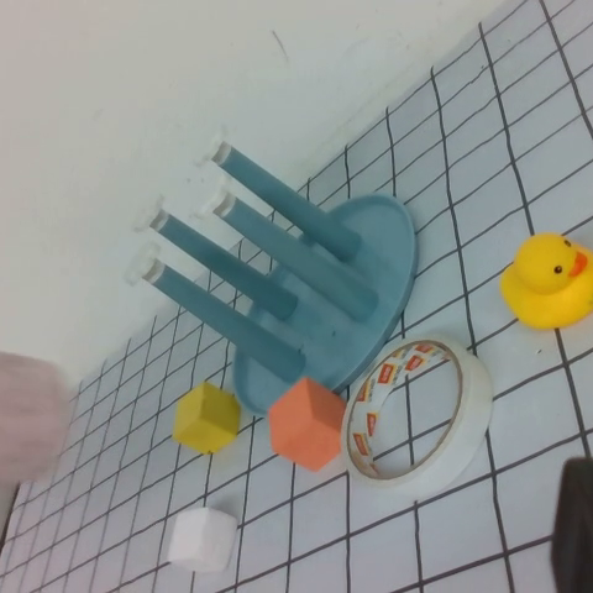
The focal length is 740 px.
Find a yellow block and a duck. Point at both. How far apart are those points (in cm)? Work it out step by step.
Yellow block: pixel (208, 410), depth ≈ 49.4 cm
Duck: pixel (554, 283), depth ≈ 32.5 cm
Offset in the image plane ≈ 19.0 cm
Depth offset = 49.4 - 32.5 = 16.9 cm
Straight-line distance = sqrt(offset in the image plane^2 + depth offset^2) = sqrt(19.0^2 + 16.9^2) = 25.4 cm
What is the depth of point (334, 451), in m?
0.410
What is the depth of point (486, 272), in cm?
39.8
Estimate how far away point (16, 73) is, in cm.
53.9
